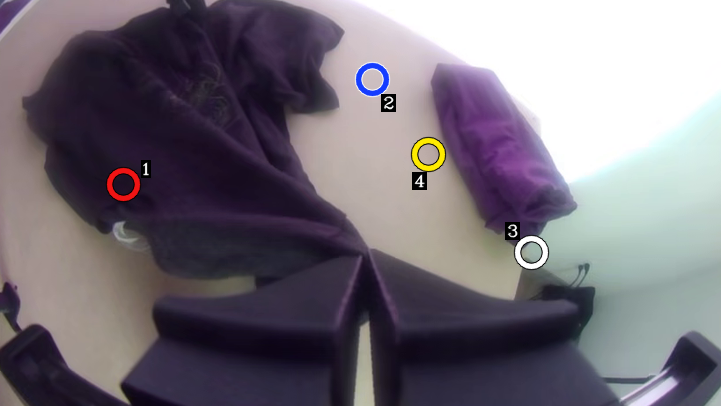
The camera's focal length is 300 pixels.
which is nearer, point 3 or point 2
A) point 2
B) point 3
A) point 2
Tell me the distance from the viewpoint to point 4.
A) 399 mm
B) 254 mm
A) 399 mm
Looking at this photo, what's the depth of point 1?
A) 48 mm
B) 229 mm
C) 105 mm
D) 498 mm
B) 229 mm
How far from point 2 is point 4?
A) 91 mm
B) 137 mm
B) 137 mm
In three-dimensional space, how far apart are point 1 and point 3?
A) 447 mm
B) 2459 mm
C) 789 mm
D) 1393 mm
D) 1393 mm
